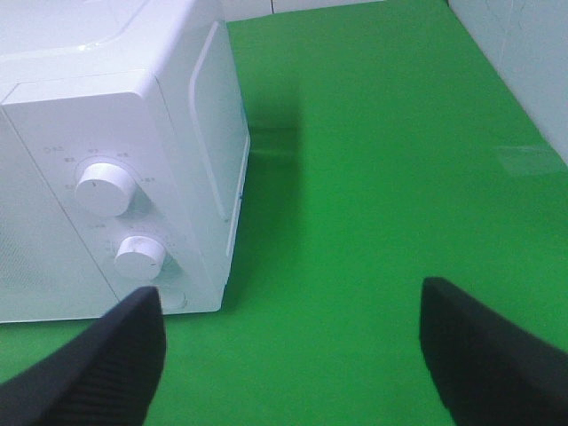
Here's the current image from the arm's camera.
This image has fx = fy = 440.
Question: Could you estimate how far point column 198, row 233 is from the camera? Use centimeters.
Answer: About 36.5 centimeters from the camera.

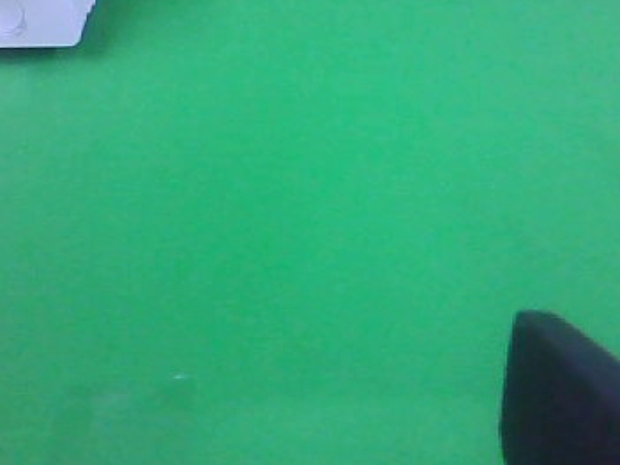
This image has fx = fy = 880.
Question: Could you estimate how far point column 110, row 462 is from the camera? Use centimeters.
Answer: About 37.0 centimeters from the camera.

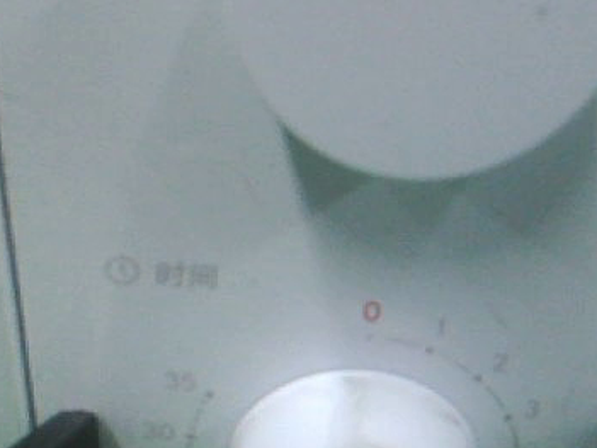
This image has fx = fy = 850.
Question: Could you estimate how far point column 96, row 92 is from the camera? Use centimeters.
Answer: About 10.0 centimeters from the camera.

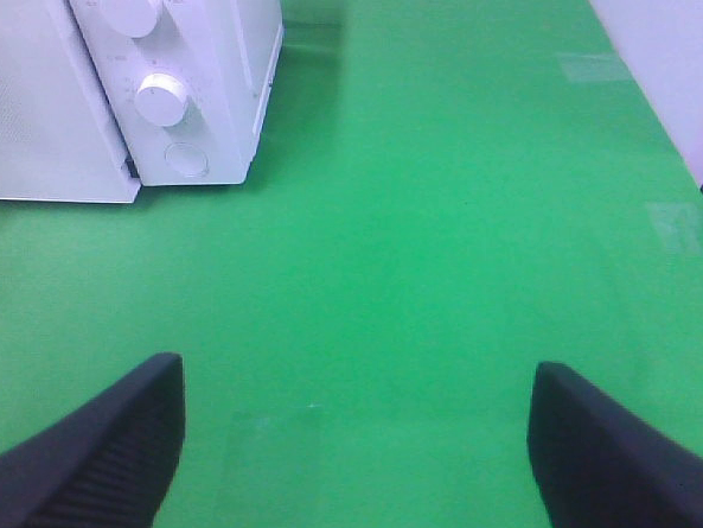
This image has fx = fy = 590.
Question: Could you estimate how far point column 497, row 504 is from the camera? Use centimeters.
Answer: About 34.3 centimeters from the camera.

